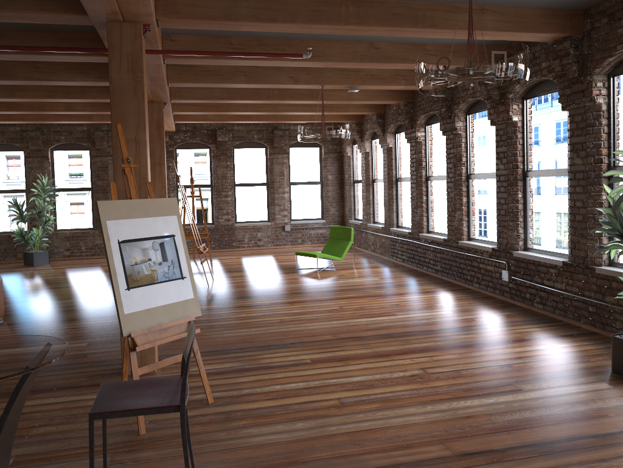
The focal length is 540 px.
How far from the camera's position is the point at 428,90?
13.9 ft

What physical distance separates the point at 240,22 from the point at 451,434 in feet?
12.4

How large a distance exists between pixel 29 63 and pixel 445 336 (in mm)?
6276

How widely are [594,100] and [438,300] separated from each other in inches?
127

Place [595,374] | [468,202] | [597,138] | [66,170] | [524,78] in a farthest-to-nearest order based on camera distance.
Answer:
[66,170]
[468,202]
[597,138]
[595,374]
[524,78]

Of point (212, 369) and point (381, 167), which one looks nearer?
point (212, 369)

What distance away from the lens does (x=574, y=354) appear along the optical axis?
196 inches

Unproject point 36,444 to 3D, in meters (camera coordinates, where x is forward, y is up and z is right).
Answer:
(3.51, -1.53, -1.79)

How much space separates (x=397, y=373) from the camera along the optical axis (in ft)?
15.1

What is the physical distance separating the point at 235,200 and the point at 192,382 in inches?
389

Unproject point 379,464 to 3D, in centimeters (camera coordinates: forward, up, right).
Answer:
(313, -148, 40)

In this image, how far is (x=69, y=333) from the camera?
247 inches

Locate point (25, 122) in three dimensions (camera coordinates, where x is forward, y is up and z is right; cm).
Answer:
(1124, 181, -596)

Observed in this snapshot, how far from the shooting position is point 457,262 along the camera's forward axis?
8.60 meters

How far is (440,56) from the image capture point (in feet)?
12.0

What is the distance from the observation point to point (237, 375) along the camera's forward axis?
15.4 ft

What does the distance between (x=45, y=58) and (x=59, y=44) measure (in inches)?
10.2

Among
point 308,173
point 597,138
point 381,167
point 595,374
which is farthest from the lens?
point 308,173

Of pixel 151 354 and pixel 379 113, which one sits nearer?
pixel 151 354

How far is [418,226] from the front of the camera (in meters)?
10.0

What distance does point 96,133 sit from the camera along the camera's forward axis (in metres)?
13.1

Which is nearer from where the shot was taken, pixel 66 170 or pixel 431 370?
pixel 431 370

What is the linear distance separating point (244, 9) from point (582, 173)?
3.93m
